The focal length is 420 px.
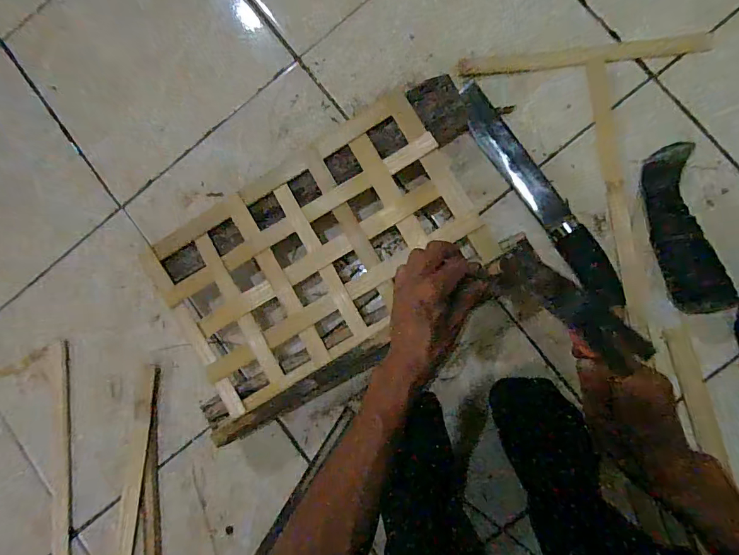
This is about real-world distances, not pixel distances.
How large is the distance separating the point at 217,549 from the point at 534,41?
72.2 cm

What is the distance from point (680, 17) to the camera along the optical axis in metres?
0.48

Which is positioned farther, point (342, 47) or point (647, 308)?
point (342, 47)

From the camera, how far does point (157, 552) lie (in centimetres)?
52.4

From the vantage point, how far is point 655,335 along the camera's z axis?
47.0 centimetres

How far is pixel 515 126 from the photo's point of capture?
0.50 metres

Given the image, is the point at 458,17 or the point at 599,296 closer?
the point at 599,296

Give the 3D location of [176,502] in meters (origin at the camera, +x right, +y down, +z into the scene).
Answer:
(-0.240, 0.280, 0.526)

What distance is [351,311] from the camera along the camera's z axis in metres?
0.47

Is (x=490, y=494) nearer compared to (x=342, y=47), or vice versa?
(x=490, y=494)

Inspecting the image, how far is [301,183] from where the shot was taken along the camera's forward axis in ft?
1.54

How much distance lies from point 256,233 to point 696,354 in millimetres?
499

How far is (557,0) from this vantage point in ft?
1.64

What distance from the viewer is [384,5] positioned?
1.706 feet

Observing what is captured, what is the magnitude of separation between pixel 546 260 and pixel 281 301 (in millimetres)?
304

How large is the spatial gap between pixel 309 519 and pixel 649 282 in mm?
442

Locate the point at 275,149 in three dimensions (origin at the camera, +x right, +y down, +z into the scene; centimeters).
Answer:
(-11.8, -16.0, 53.0)

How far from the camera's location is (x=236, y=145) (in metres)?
0.53

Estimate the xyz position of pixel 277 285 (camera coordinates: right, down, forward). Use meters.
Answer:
(-0.102, 0.009, 0.472)

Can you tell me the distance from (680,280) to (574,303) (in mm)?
115

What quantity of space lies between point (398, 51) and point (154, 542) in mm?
676
